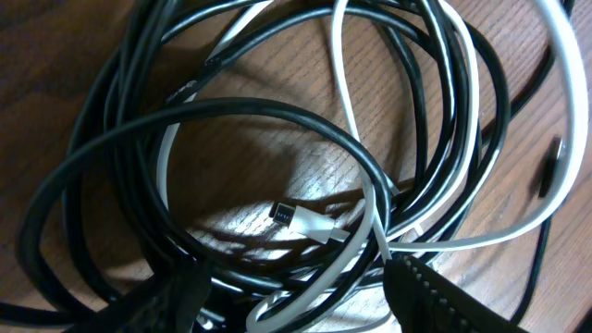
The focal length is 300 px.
Q: 6 cm forward along the gripper axis — would that still leave it short of the small white plug at [295, 217]? Write 1 for yes and 0 for no.
A: 0
